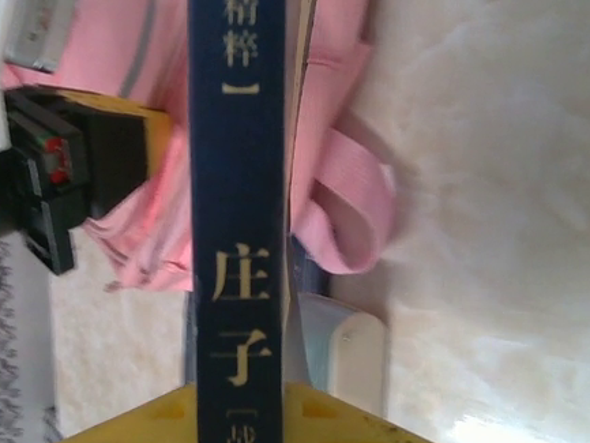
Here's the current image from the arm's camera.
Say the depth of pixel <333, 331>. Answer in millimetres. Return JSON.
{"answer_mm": 243}
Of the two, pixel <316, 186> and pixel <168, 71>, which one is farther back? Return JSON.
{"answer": "pixel <168, 71>"}
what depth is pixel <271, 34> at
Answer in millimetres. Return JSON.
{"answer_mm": 48}
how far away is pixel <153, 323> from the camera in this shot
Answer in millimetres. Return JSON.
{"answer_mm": 454}
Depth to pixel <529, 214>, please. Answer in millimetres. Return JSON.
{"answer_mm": 207}
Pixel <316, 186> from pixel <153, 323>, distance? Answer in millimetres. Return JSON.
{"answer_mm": 253}
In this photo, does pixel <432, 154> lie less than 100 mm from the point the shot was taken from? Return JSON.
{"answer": false}
